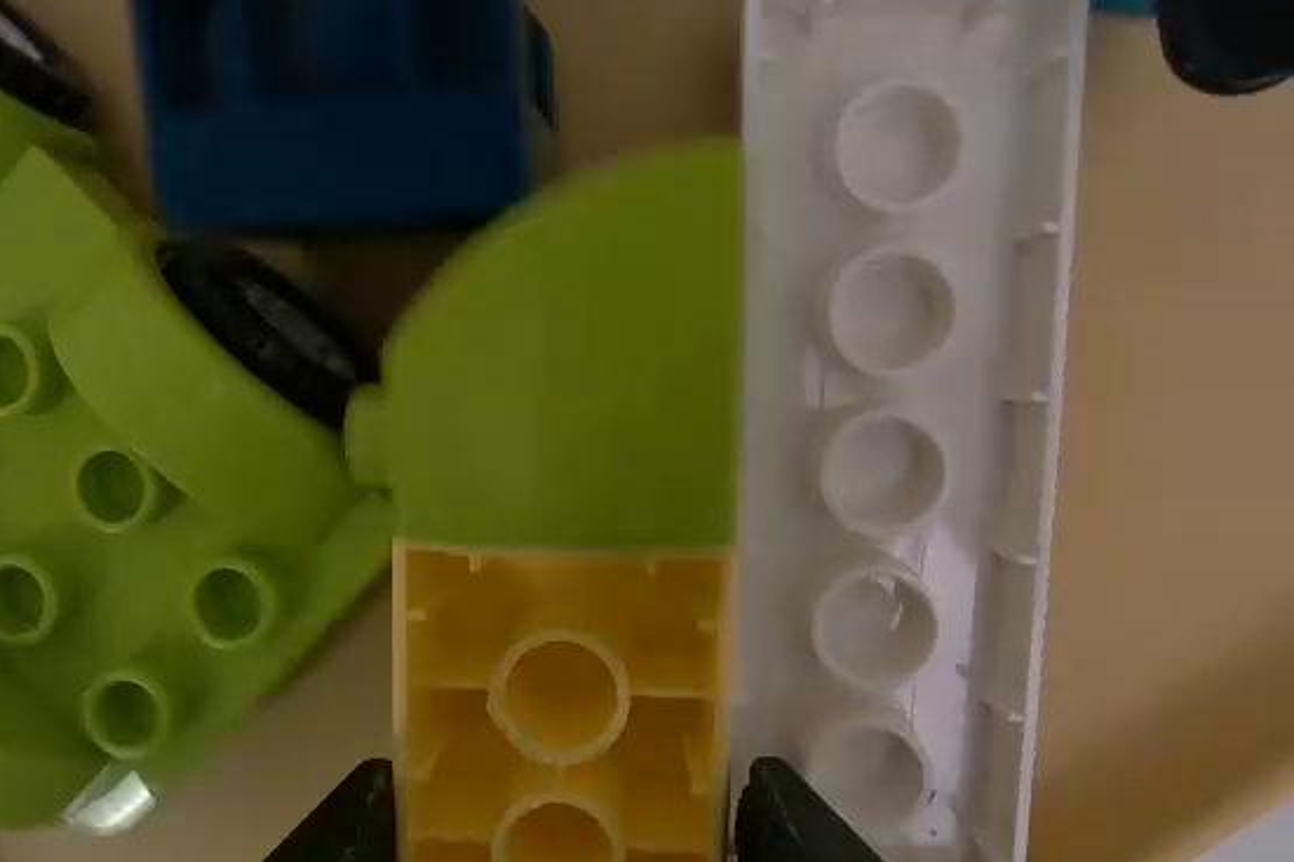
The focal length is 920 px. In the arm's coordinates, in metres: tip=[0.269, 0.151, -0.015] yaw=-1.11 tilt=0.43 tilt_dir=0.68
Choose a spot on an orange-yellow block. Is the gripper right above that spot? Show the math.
Orange-yellow block: at (564, 788)
Spot straight below the gripper: (567, 811)
Error right in the picture ~ 0.001 m
Error up in the picture ~ 0.009 m
Picture right, in the arm's axes = (cos(yaw), sin(yaw)) = (cos(-1.11), sin(-1.11)) = (0.445, -0.896)
Picture up, in the arm's axes = (-sin(yaw), cos(yaw)) = (0.896, 0.445)
Move = error right * picture right + error up * picture up = 0.001 * (0.445, -0.896) + 0.009 * (0.896, 0.445) = (0.009, 0.003) m
New position = tip + move = (0.269, 0.151) + (0.009, 0.003) = (0.278, 0.154) m
Length of the move = sqrt(0.009**2 + 0.003**2) = 0.009 m
Lined up (within 0.02 m)? 0.009 < 0.02, so yes
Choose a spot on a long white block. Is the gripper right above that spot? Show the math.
Long white block: at (884, 447)
Spot straight below the gripper: (567, 811)
Error right in the picture ~ 0.032 m
Error up in the picture ~ 0.038 m
Picture right, in the arm's axes = (cos(yaw), sin(yaw)) = (cos(-1.11), sin(-1.11)) = (0.445, -0.896)
Picture up, in the arm's axes = (-sin(yaw), cos(yaw)) = (0.896, 0.445)
Move = error right * picture right + error up * picture up = 0.032 * (0.445, -0.896) + 0.038 * (0.896, 0.445) = (0.048, -0.012) m
New position = tip + move = (0.269, 0.151) + (0.048, -0.012) = (0.317, 0.139) m
Length of the move = sqrt(0.048**2 + (-0.012)**2) = 0.049 m
Lined up (within 0.02 m)? 0.049 >= 0.02, so no
